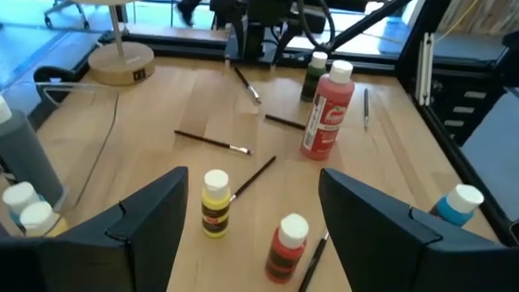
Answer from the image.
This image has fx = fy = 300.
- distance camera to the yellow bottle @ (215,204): 33.7 centimeters
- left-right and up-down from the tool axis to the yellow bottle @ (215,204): 2.2 centimeters left, 14.0 centimeters down
